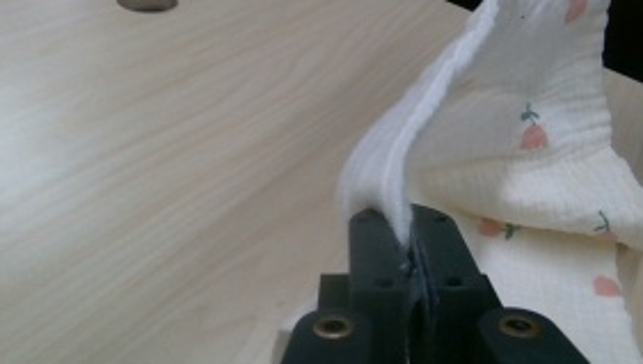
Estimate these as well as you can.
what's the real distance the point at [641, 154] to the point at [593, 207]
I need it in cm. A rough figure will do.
Straight line: 16 cm.
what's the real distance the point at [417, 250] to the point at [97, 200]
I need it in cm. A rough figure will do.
Straight line: 22 cm.
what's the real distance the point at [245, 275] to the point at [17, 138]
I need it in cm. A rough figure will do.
Straight line: 16 cm.
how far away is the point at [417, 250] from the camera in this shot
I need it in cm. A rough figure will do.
The camera is 9 cm from the point at [417, 250].
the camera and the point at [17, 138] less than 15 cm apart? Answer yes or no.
No
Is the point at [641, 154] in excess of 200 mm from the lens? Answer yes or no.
Yes
